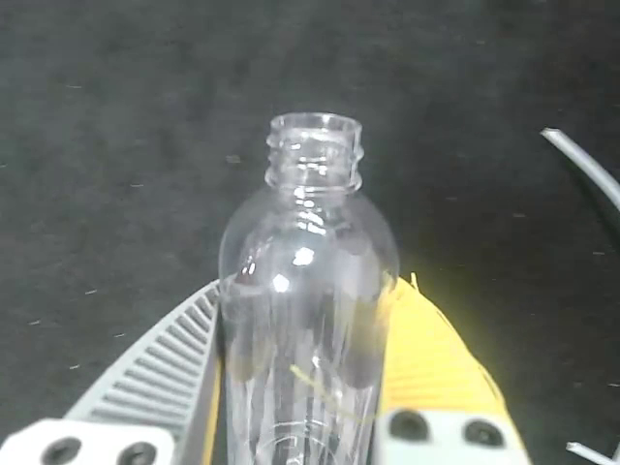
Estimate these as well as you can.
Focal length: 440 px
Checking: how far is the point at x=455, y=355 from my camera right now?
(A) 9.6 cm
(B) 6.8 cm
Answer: A
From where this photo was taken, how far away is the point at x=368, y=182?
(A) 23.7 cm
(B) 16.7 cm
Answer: B
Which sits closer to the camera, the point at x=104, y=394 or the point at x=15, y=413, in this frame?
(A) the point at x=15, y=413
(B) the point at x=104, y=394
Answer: B
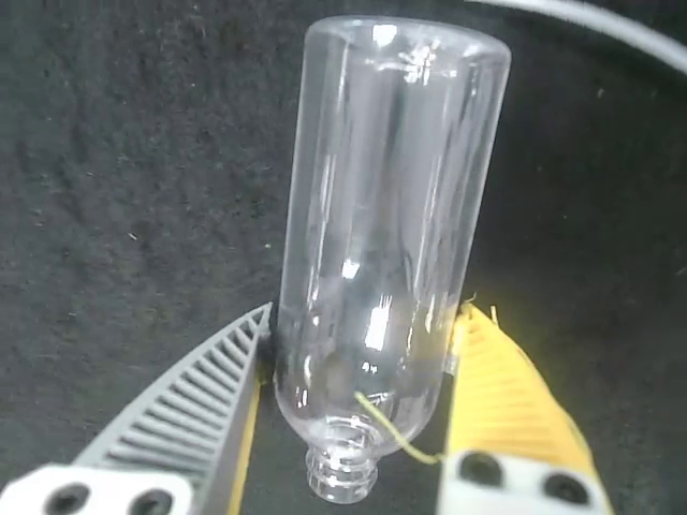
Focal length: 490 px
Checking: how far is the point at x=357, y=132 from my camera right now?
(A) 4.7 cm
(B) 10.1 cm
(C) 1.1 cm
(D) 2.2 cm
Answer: B
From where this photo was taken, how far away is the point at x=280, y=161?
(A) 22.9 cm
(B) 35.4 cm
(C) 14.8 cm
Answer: C
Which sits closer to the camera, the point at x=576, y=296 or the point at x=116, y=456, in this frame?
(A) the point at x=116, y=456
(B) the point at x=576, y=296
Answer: A
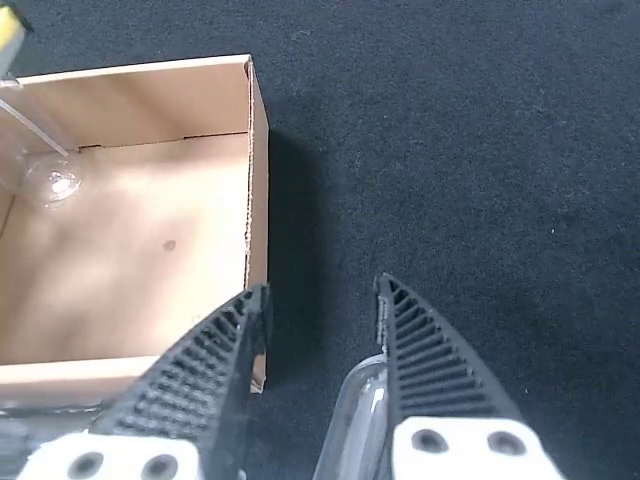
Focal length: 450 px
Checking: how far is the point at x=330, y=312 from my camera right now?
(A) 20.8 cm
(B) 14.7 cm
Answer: A
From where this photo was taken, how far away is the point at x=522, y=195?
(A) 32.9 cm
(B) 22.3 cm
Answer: B
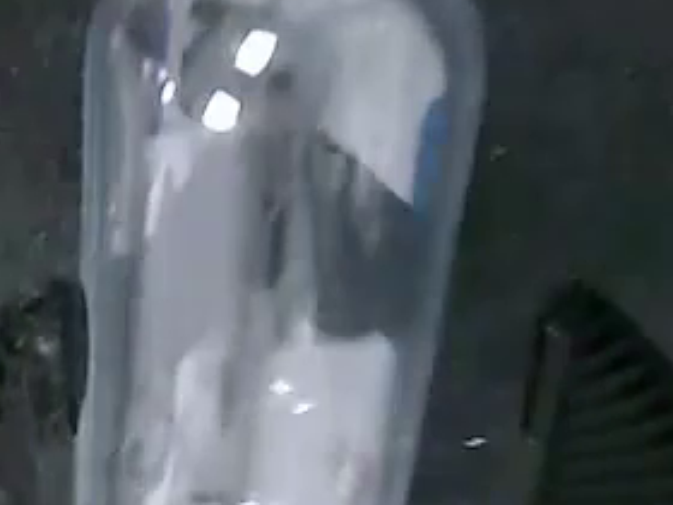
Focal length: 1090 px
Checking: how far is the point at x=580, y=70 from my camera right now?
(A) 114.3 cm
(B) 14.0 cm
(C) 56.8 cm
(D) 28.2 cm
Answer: B
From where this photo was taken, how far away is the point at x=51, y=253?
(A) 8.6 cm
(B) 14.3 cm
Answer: B
